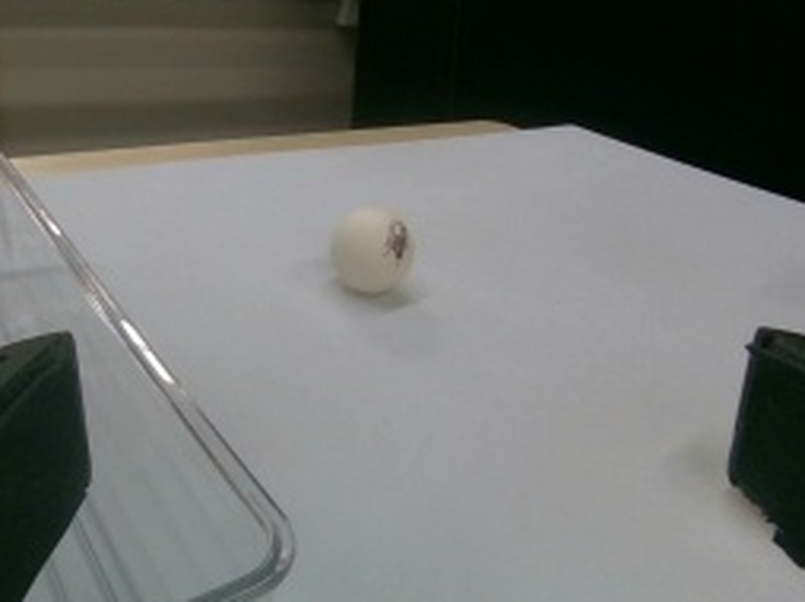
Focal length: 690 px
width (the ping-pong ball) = 4 cm
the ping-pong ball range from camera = 31 cm
